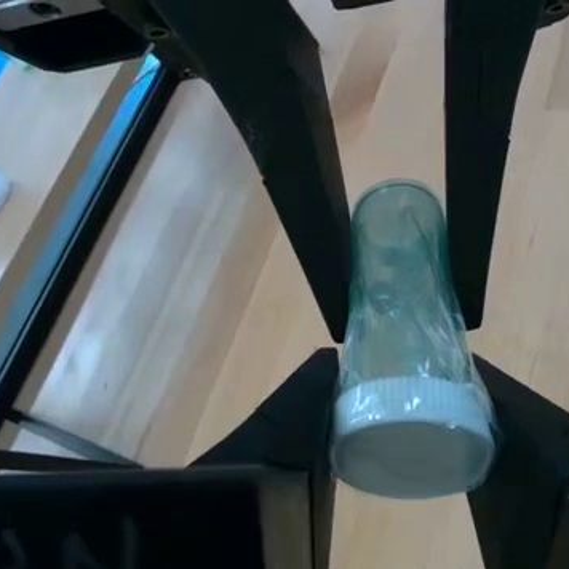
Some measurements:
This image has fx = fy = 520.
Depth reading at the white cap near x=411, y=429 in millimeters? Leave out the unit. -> 74
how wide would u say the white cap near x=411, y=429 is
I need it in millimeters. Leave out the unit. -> 24
